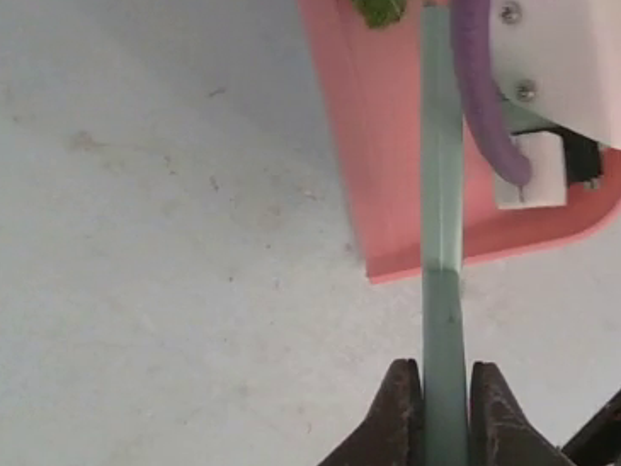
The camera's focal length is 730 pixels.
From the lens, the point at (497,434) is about 4 in away.
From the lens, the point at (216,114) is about 12 in away.
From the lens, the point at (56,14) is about 12 in away.
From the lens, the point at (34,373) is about 13 in away.
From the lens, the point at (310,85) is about 12 in away.
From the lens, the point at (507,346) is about 14 in away.
